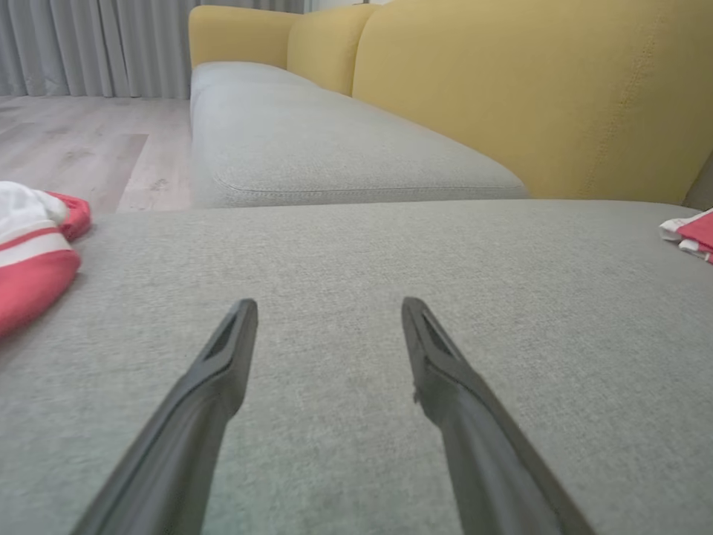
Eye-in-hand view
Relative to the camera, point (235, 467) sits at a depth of 11.4 centimeters.
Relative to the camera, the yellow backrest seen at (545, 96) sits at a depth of 68.5 centimeters.
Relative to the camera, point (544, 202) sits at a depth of 42.7 centimeters.
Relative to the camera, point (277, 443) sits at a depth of 12.4 centimeters.
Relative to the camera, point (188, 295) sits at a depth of 18.8 centimeters.
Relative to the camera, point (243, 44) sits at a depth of 236.0 centimeters.
